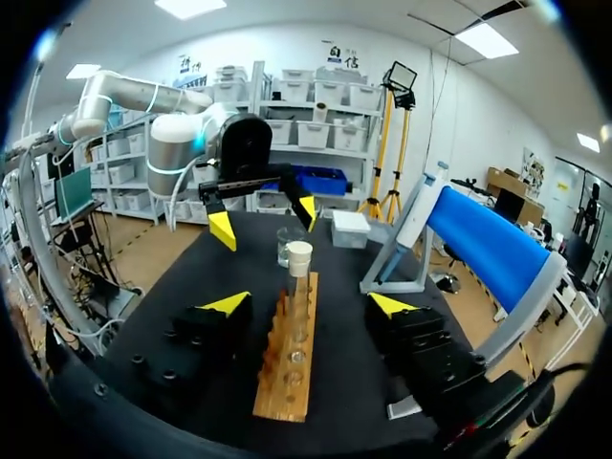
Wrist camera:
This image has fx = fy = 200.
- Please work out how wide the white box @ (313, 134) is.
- That'd be about 0.26 m.
